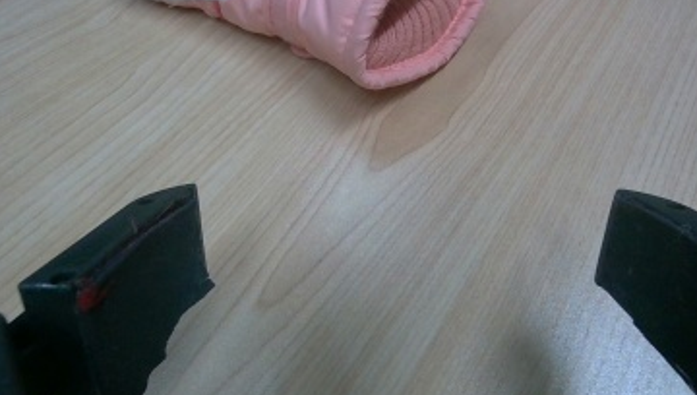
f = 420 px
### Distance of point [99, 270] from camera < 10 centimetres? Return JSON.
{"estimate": true}

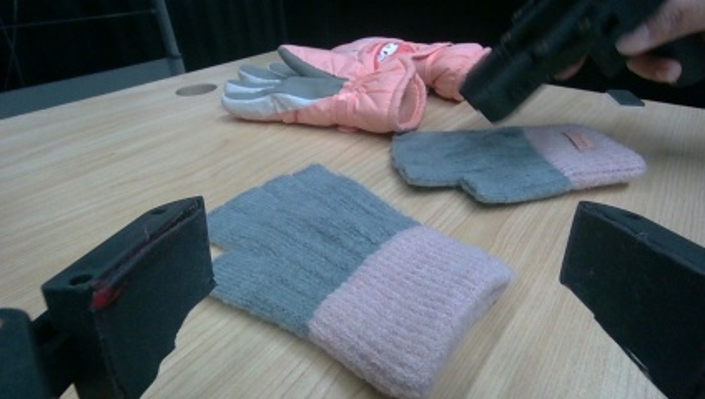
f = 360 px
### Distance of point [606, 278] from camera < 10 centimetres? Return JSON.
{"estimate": true}

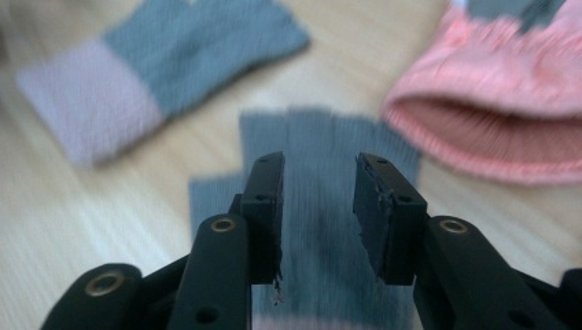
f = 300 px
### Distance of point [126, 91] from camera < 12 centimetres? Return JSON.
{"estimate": false}

